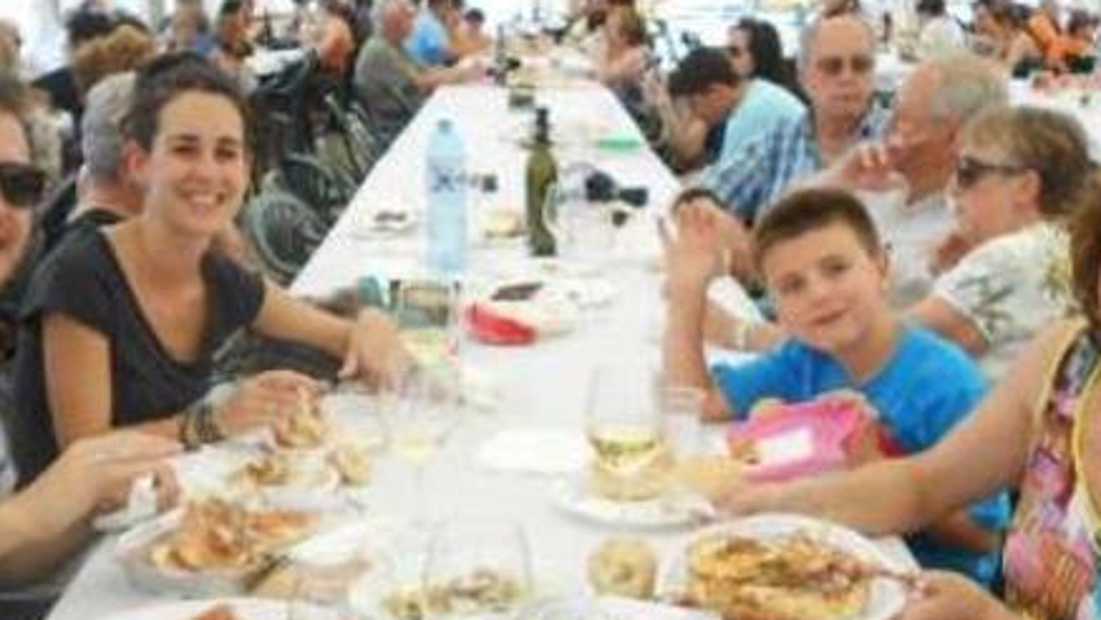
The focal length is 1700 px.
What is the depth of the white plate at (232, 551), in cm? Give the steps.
Edges: (115, 554), (348, 513)
True span: about 27.9 cm
Span in pixels = sqrt((348 - 115)^2 + (554 - 513)^2) = 237 px
Depth = focal length * true span / span in pixels = 1700 * 27.9 / 237 = 200.1 cm
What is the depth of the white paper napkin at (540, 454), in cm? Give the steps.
Edges: (477, 448), (590, 454)
True span: about 17.5 cm
Span in pixels = sqrt((590 - 477)^2 + (454 - 448)^2) = 113 px
Depth = focal length * true span / span in pixels = 1700 * 17.5 / 113 = 263.3 cm
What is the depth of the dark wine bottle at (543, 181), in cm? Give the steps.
Edges: (541, 106), (541, 256)
True span: about 39.5 cm
Span in pixels = 256 - 106 = 150 px
Depth = focal length * true span / span in pixels = 1700 * 39.5 / 150 = 447.7 cm
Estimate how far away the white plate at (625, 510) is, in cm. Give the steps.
Edges: (555, 502), (713, 516)
True span: about 21.4 cm
Span in pixels = sqrt((713 - 555)^2 + (516 - 502)^2) = 159 px
Depth = focal length * true span / span in pixels = 1700 * 21.4 / 159 = 228.8 cm
